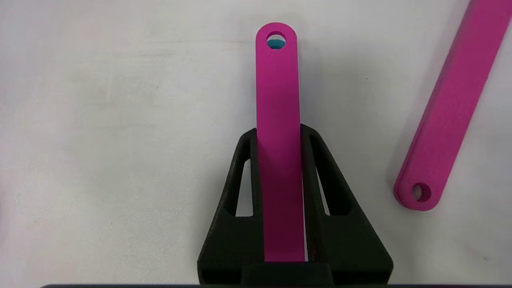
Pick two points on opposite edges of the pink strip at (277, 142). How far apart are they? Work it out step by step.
Actual size ≈ 1.9 cm
Edge pixels: (257, 143), (300, 141)
Size in the image = √((300 − 257)² + (143 − 141)²) = 43 px
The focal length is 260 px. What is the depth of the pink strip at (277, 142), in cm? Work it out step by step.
Distance from the camera = focal length × actual size / size in the image = 260 × 1.9 / 43 = 11.5 cm
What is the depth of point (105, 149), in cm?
14.2
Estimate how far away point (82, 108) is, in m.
0.146
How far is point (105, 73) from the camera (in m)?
0.148
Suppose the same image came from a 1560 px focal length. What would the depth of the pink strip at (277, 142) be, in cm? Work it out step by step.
Distance from the camera = focal length × actual size / size in the image = 1560 × 1.9 / 43 = 68.9 cm
